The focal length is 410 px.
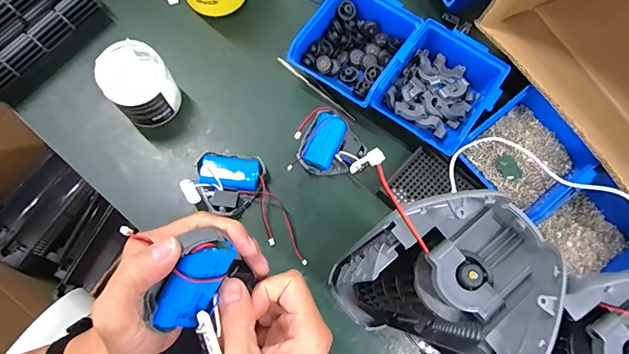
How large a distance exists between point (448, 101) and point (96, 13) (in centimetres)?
48.5

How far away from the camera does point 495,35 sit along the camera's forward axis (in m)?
0.483

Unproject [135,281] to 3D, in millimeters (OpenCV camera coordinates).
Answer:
(-109, 64, 249)

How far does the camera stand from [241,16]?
1.878 feet

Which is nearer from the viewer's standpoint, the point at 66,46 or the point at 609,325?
the point at 609,325

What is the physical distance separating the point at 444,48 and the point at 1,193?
3.640 feet

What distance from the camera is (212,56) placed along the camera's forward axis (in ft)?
1.829

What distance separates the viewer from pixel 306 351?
10.93 inches

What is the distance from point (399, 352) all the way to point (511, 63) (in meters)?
0.357

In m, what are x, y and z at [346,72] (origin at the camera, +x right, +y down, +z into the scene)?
(0.041, -0.136, 0.532)

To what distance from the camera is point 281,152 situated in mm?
514

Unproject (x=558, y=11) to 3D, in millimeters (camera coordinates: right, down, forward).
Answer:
(338, -228, 563)

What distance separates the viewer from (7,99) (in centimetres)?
51.6

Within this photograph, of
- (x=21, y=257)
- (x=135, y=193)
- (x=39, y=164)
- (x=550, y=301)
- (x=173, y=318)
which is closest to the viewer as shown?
(x=550, y=301)

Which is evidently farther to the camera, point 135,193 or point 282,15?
point 282,15

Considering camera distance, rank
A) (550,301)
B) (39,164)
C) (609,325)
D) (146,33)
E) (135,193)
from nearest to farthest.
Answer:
(550,301), (609,325), (135,193), (146,33), (39,164)

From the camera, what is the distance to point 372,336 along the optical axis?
44.9cm

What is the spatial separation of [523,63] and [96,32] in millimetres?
552

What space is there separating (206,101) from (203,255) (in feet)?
1.043

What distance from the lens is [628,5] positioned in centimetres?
58.7

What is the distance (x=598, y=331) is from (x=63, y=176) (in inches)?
47.43

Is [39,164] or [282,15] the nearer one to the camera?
[282,15]

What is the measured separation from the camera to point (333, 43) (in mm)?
532
